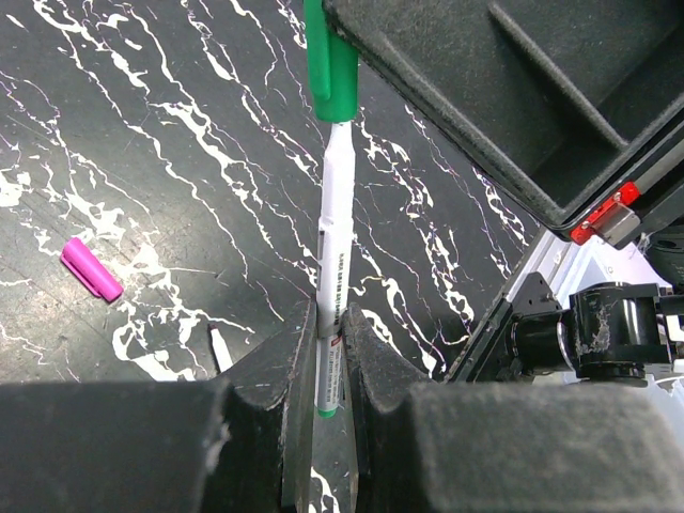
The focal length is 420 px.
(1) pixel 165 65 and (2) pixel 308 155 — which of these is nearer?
(1) pixel 165 65

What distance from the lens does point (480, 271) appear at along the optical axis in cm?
46.1

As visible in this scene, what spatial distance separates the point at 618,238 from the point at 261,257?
24.6cm

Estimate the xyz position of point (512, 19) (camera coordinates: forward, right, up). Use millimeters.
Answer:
(91, 39, 53)

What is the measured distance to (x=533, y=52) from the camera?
0.307ft

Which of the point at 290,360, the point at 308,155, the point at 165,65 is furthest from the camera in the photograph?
the point at 308,155

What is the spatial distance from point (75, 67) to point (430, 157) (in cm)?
33.5

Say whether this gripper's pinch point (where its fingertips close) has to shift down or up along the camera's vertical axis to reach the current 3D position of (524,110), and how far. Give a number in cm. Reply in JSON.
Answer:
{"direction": "up", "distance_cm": 5.6}

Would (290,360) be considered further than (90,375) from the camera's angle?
No

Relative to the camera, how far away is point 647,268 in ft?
2.068

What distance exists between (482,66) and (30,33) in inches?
11.97

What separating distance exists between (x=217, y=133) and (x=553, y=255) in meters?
0.456

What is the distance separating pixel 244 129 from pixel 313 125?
0.070m

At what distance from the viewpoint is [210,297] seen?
289 mm

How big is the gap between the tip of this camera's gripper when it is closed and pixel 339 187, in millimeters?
54

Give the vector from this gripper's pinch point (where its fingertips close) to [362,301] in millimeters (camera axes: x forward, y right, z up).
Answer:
(212, 26, -18)

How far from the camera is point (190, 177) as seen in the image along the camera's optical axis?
303mm

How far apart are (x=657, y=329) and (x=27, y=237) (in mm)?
454

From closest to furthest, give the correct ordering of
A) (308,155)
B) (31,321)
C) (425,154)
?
(31,321), (308,155), (425,154)

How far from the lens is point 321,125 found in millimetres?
385

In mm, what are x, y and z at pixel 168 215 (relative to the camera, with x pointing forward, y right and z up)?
(287, -114, 30)

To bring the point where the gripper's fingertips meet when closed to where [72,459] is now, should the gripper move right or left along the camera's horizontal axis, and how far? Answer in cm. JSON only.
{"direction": "left", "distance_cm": 1.8}

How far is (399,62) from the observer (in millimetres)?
89

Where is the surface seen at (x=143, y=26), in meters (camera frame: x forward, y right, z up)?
(0.312, -0.143, 0.175)

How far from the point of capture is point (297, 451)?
0.282 feet

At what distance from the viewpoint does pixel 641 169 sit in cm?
10.4
